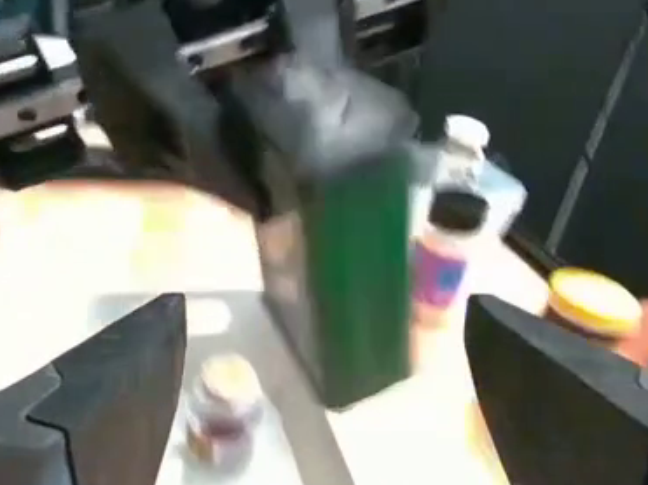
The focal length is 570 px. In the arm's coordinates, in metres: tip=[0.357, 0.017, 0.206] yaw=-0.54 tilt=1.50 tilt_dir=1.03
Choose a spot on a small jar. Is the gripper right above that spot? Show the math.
Small jar: pixel (222, 395)
Going straight down, the gripper lands: below the picture
Error right in the picture ≈ -0.027 m
Error up in the picture ≈ 0.138 m
Picture right, in the arm's axes = (cos(yaw), sin(yaw)) = (cos(-0.54), sin(-0.54)) = (0.858, -0.514)
Picture up, in the arm's axes = (-sin(yaw), cos(yaw)) = (0.514, 0.858)
Move = error right · picture right + error up · picture up = -0.027 · (0.858, -0.514) + 0.138 · (0.514, 0.858) = (0.048, 0.132) m
Target = tip + move = (0.357, 0.017) + (0.048, 0.132) = (0.405, 0.149) m
Distance to move = √(0.048² + 0.132²) = 0.140 m
Lined up (within 0.02 m)? 0.140 ≥ 0.02, so no
